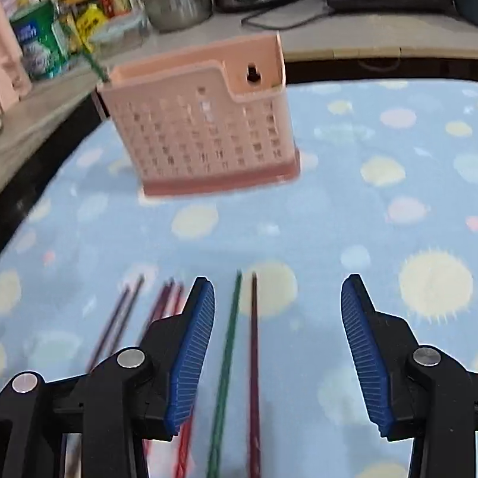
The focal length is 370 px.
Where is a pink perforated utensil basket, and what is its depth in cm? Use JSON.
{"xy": [201, 118], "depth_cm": 34.5}
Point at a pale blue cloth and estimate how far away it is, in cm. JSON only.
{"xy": [431, 171], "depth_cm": 36.6}
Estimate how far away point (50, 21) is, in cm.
71.8
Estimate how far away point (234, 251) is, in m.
0.334
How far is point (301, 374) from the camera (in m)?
0.238
